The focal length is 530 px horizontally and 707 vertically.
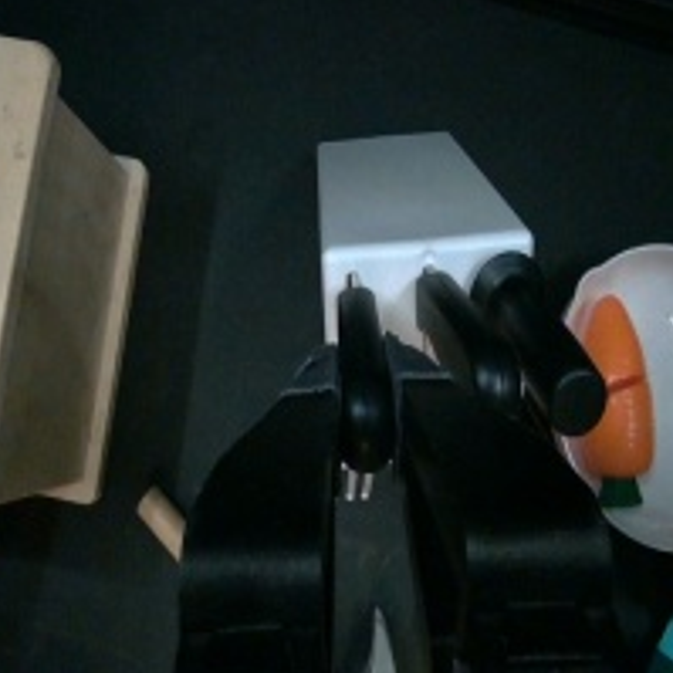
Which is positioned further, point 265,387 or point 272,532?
point 265,387

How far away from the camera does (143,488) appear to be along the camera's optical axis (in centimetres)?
29.1

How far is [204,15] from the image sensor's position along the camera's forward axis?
1.026 feet

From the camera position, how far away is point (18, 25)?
31.7cm

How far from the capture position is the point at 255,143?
305mm

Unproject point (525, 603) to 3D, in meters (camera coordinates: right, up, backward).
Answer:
(0.025, -0.027, -0.072)

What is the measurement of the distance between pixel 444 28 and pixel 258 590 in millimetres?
294

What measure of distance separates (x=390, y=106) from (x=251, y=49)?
3.41 inches

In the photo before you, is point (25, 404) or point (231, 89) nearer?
point (25, 404)

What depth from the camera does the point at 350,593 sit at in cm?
28.6

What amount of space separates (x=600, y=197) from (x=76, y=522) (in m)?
0.32

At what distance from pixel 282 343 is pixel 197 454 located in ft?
0.21

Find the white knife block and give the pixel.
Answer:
(424, 204)

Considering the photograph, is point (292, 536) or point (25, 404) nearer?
point (292, 536)

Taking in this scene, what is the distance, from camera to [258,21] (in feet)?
1.02

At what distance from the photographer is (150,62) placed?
1.021 ft

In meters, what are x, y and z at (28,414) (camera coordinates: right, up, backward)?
(-0.132, -0.025, -0.227)

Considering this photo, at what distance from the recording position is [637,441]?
0.843 ft

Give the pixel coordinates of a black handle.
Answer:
[356,350]
